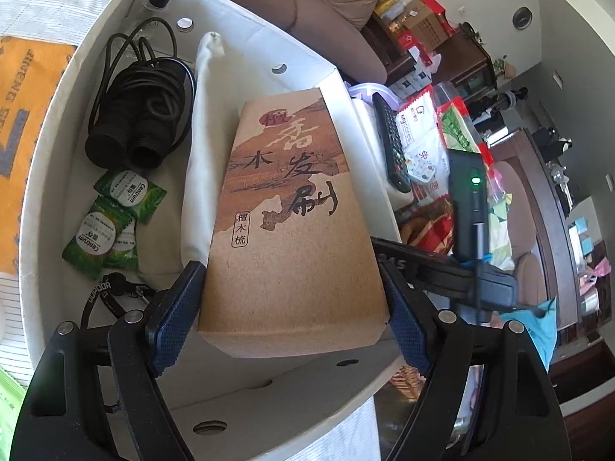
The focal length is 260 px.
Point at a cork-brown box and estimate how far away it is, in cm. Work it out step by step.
Pixel: (291, 215)
Endpoints: (210, 239), (363, 213)
Span in pixels = √((363 - 210)² + (239 - 213)²) = 155 px
Real span ≈ 7.5 cm
Depth = focal length × real span / span in pixels = 260 × 7.5 / 155 = 12.6 cm
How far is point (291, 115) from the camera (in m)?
0.204
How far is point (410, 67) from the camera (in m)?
1.202
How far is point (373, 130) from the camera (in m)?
0.364
